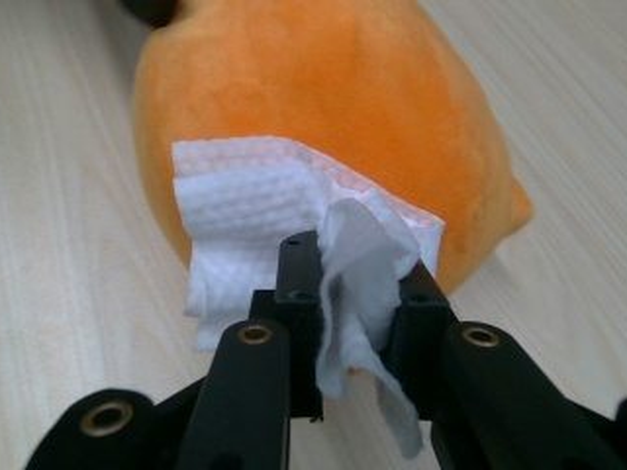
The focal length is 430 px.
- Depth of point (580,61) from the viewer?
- The camera is separated from point (580,61) by 293mm.
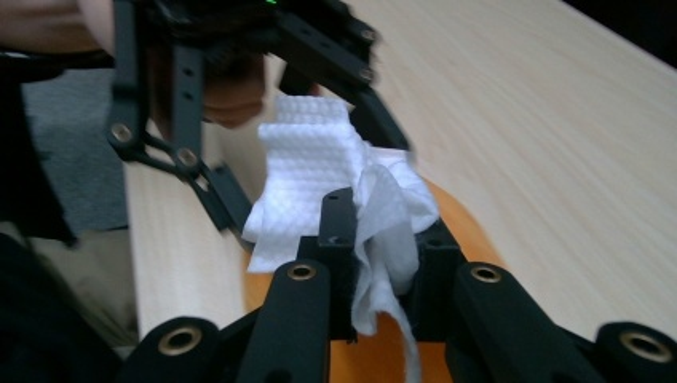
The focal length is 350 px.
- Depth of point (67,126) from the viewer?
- The camera is separated from point (67,126) by 1248mm.
